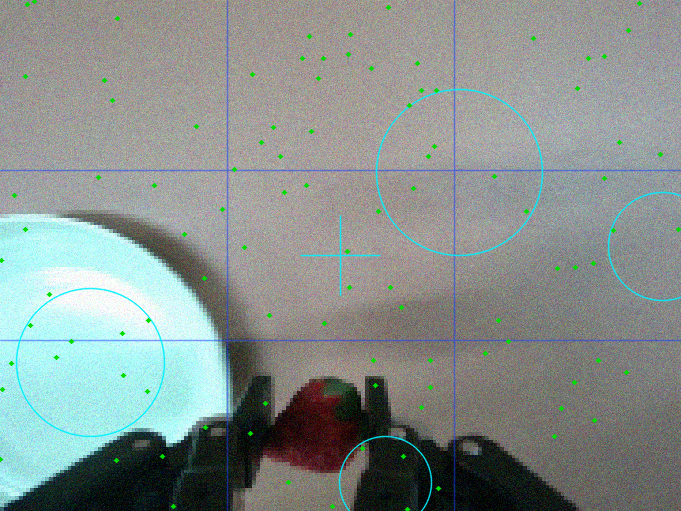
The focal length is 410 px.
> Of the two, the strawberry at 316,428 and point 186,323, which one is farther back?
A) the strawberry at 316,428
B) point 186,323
B
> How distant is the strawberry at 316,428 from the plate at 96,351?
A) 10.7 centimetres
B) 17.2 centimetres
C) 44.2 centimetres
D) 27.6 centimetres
B
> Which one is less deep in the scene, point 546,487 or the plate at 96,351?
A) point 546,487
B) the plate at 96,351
A
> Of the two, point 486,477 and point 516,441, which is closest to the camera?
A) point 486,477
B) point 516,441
A
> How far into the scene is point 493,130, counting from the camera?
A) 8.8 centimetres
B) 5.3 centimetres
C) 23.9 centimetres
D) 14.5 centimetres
C
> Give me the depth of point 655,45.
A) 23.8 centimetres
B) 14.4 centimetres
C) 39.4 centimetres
A
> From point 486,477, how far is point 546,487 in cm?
1.3 centimetres.
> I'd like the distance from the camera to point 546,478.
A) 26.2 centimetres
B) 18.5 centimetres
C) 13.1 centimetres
A
